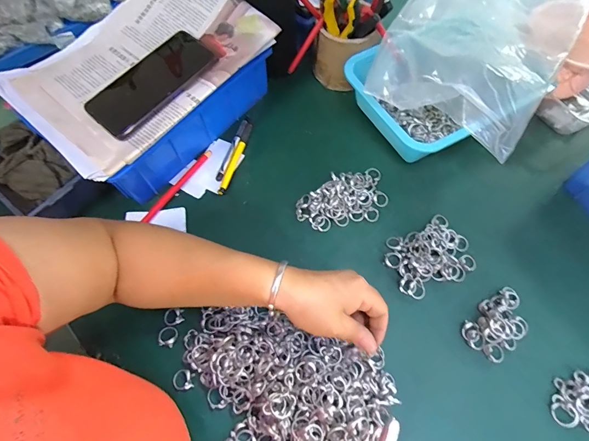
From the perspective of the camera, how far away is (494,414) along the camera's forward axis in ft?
1.136

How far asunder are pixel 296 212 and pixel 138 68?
0.899 feet

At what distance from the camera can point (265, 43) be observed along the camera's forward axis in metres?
0.440

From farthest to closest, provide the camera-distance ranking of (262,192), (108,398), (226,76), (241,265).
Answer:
1. (262,192)
2. (226,76)
3. (241,265)
4. (108,398)

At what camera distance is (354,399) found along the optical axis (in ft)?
1.099

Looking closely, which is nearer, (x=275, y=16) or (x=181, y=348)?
(x=181, y=348)

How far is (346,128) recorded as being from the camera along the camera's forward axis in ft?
1.688

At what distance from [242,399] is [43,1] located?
2.524m

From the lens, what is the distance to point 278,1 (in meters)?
0.465

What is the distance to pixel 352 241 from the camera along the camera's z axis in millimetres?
438

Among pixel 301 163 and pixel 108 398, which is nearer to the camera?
pixel 108 398

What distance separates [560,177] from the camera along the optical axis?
475mm

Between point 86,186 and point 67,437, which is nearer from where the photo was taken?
point 67,437

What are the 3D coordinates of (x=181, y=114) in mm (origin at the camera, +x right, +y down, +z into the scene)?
(-134, -127, 406)

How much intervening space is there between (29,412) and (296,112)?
469mm

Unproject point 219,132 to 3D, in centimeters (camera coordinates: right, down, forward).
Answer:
(-11.1, -13.3, 50.7)

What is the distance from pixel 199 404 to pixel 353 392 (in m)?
0.163

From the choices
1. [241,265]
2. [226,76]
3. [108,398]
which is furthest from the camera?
[226,76]

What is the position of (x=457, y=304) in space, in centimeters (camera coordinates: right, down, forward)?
(19.9, 10.2, 39.6)

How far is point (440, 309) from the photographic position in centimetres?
39.6

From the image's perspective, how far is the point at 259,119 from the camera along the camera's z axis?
533 mm

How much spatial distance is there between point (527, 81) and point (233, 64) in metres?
0.354

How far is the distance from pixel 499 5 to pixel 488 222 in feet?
1.038
